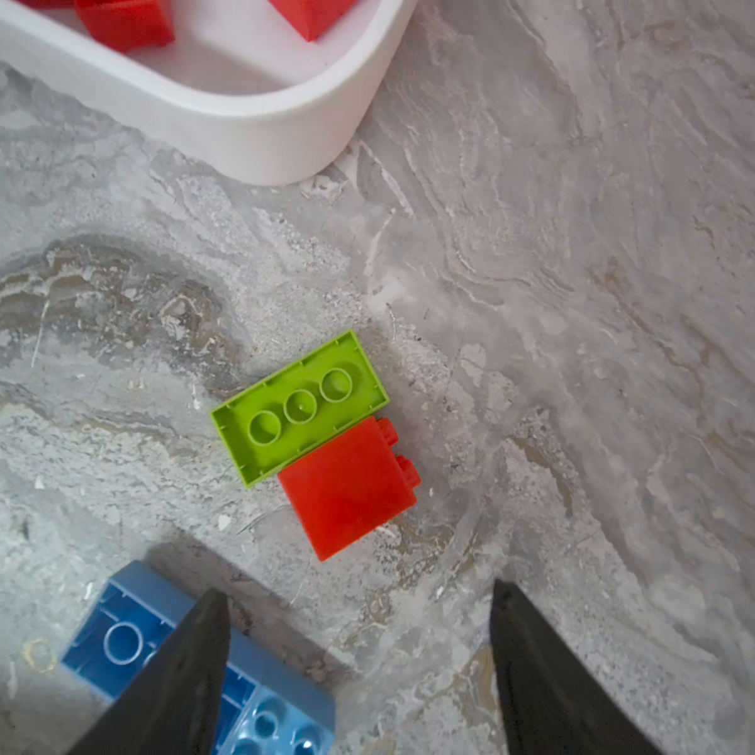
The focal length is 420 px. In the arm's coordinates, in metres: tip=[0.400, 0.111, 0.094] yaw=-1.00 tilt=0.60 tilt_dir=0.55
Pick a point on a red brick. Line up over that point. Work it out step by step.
Red brick: pixel (348, 487)
Where the gripper would land: (346, 548)
Gap right in the image ≈ 0.000 m
Gap up in the image ≈ 0.019 m
Image right, in the arm's axes = (cos(yaw), sin(yaw)) = (cos(-1.00), sin(-1.00)) = (0.540, -0.841)
Image up, in the arm's axes = (-sin(yaw), cos(yaw)) = (0.841, 0.540)
Move = gap right × image right + gap up × image up = 0.000 × (0.540, -0.841) + 0.019 × (0.841, 0.540) = (0.016, 0.010) m
Goal = tip + move = (0.400, 0.111) + (0.016, 0.010) = (0.416, 0.121) m
Distance to move = √(0.016² + 0.010²) = 0.019 m
Lined up before moving (within 0.02 m)? 0.019 < 0.02, so yes
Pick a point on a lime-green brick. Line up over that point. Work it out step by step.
Lime-green brick: pixel (299, 406)
Where the gripper would land: (346, 548)
Gap right in the image ≈ -0.019 m
Gap up in the image ≈ 0.047 m
Image right, in the arm's axes = (cos(yaw), sin(yaw)) = (cos(-1.00), sin(-1.00)) = (0.540, -0.841)
Image up, in the arm's axes = (-sin(yaw), cos(yaw)) = (0.841, 0.540)
Move = gap right × image right + gap up × image up = -0.019 × (0.540, -0.841) + 0.047 × (0.841, 0.540) = (0.029, 0.041) m
Goal = tip + move = (0.400, 0.111) + (0.029, 0.041) = (0.429, 0.152) m
Distance to move = √(0.029² + 0.041²) = 0.050 m
Lined up before moving (within 0.02 m)? 0.050 ≥ 0.02, so no
